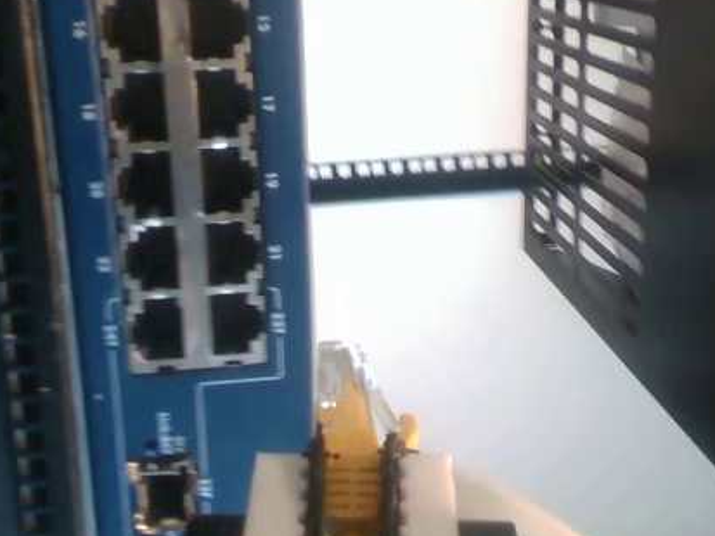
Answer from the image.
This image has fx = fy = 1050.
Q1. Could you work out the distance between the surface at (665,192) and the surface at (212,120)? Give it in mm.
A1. 277 millimeters

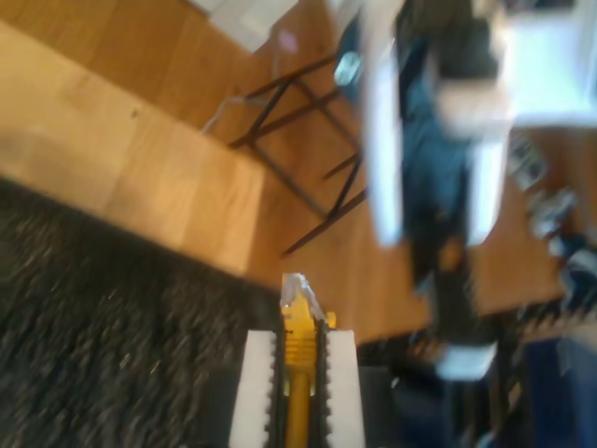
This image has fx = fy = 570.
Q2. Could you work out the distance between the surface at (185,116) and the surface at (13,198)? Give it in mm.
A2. 1339 millimeters

